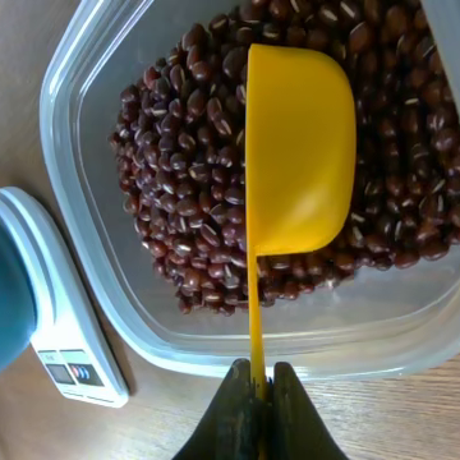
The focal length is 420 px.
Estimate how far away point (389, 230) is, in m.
0.115
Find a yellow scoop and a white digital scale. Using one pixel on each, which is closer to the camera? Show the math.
Yellow scoop: at (302, 141), depth ~ 10.7 cm
White digital scale: at (69, 343), depth ~ 37.0 cm
Comparison: 10.7 < 37.0
Answer: yellow scoop
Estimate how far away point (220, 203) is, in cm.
14.2
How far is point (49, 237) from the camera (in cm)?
34.9
